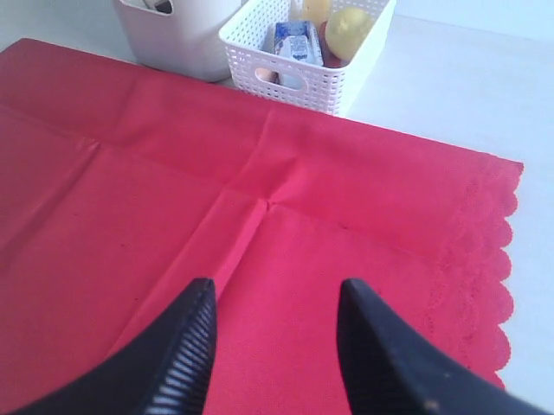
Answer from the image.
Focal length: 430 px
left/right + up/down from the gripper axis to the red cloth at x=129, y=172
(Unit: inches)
5.8 inches to the left / 2.5 inches down.
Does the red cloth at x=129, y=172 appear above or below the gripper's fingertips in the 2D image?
Above.
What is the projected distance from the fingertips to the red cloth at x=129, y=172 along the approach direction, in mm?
321 millimetres.
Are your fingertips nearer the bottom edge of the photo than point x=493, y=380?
No.
